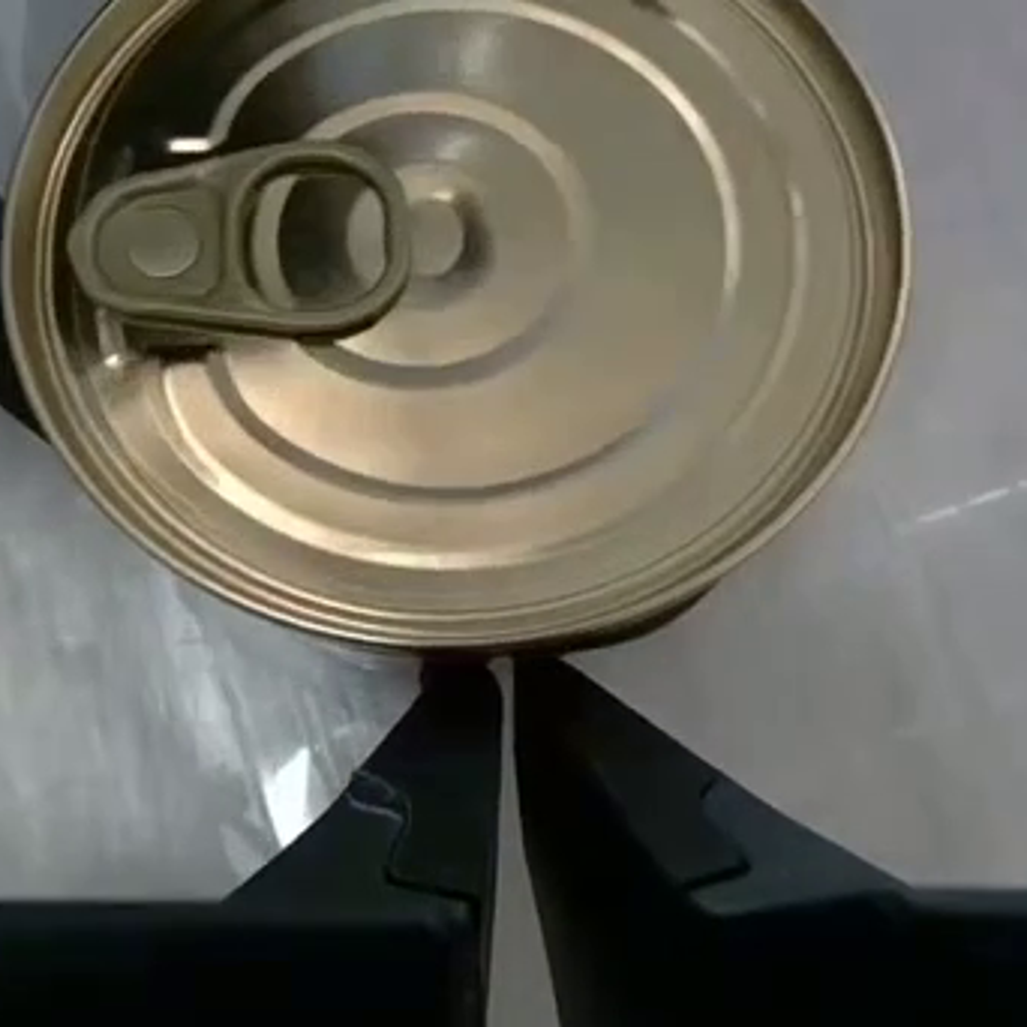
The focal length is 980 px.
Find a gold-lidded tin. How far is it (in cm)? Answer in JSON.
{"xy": [478, 478], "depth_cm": 10.3}
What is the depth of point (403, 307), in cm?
10.5
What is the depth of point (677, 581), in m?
0.098
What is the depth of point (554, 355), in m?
0.104
